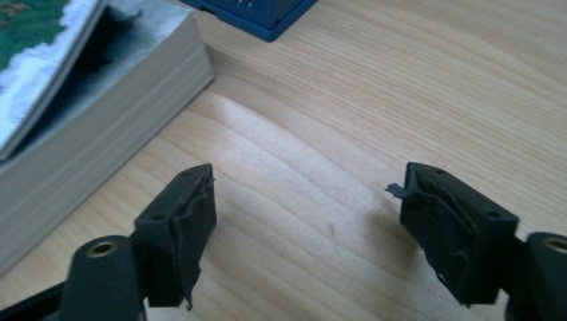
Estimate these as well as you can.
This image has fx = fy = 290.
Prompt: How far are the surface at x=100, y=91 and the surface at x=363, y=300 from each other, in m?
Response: Around 0.107 meters.

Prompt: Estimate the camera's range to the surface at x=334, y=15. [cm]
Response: Around 16.2 centimeters.

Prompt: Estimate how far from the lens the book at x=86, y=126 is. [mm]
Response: Around 94 millimeters.

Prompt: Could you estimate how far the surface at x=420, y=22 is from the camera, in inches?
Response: Around 6.3 inches.

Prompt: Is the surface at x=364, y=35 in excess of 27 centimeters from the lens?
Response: No.

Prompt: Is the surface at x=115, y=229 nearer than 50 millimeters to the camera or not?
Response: No.

